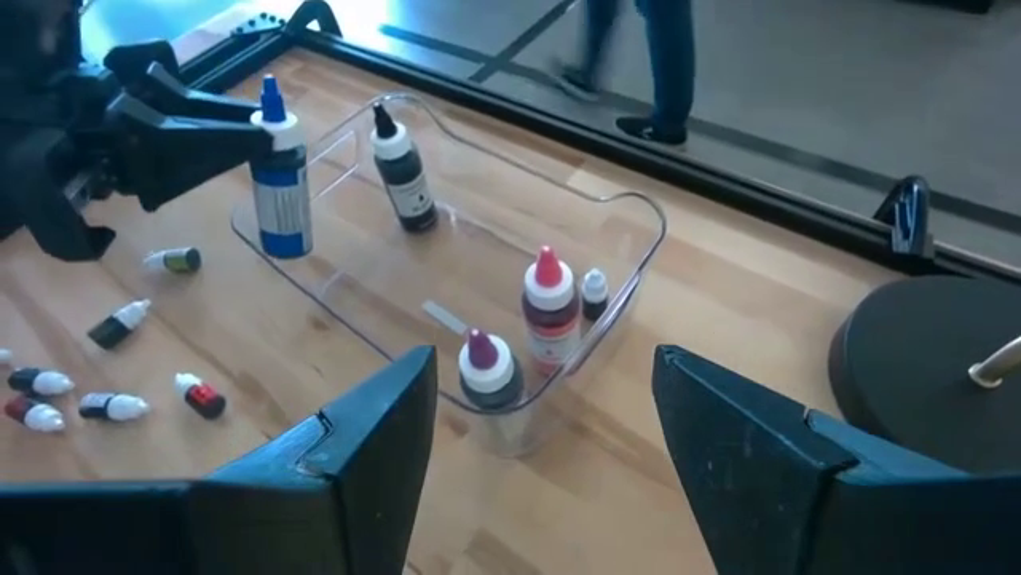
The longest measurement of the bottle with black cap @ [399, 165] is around 5 inches.
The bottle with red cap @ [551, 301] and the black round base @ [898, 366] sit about 9 inches from each other.
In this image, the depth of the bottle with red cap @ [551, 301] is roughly 10 inches.
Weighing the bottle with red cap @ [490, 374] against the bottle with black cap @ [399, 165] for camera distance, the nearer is the bottle with red cap.
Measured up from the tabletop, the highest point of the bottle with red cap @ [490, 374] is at 4 inches.
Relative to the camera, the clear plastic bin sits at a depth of 17 inches.
